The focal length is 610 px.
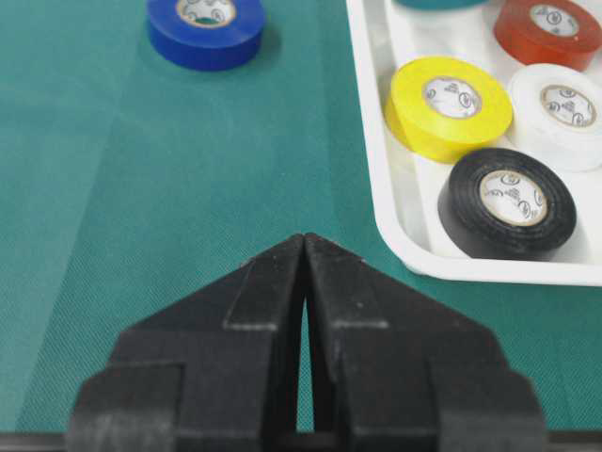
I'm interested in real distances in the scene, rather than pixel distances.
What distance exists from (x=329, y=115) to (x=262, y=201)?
0.082m

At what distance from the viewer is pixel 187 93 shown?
36.5 cm

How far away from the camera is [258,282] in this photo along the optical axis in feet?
0.357

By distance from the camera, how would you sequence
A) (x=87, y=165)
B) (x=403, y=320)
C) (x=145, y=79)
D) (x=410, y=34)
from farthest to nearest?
(x=410, y=34), (x=145, y=79), (x=87, y=165), (x=403, y=320)

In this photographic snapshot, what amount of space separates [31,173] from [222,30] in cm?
14.7

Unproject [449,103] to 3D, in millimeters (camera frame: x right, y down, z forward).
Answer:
(92, -80, 370)

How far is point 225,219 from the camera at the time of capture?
315 millimetres

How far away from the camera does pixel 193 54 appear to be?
37.0 cm

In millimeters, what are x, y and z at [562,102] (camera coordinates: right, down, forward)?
(168, -84, 387)

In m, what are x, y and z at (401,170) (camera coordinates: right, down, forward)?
(0.060, -0.037, 0.353)

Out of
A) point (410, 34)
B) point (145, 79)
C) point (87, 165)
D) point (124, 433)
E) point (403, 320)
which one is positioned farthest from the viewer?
point (410, 34)

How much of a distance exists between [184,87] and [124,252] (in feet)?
0.404

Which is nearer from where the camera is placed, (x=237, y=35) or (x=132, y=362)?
(x=132, y=362)

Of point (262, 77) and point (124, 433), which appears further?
point (262, 77)

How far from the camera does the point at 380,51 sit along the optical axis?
416mm

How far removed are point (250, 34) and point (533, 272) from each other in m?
0.226

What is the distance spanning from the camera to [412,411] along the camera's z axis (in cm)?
6.8

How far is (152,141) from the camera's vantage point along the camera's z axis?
0.339m

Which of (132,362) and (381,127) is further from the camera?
(381,127)

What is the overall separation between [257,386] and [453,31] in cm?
42.4

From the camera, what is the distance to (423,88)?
369mm

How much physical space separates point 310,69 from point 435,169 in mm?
106

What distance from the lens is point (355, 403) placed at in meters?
0.069
